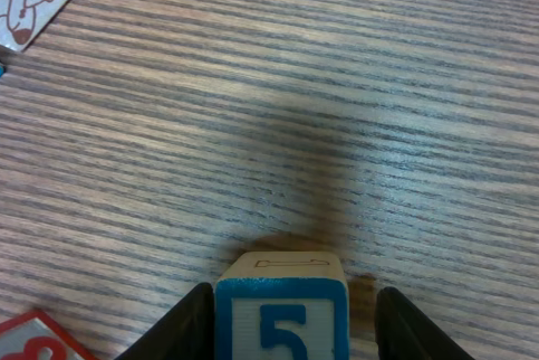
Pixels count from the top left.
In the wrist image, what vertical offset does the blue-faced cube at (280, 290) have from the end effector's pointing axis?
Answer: Up 16mm.
